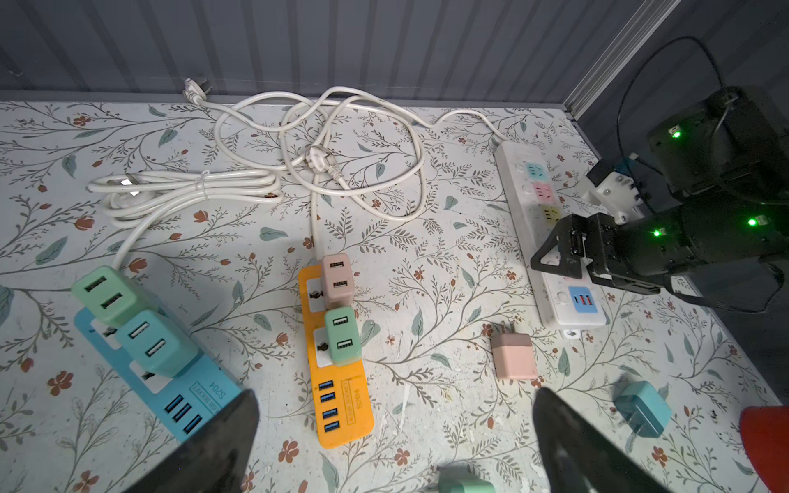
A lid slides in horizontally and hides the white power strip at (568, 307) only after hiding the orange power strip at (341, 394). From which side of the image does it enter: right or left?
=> left
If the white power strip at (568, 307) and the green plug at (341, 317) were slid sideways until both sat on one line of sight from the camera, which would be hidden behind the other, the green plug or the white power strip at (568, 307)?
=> the white power strip
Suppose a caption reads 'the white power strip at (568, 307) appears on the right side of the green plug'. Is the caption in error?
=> no
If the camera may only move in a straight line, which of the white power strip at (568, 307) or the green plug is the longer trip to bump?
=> the white power strip
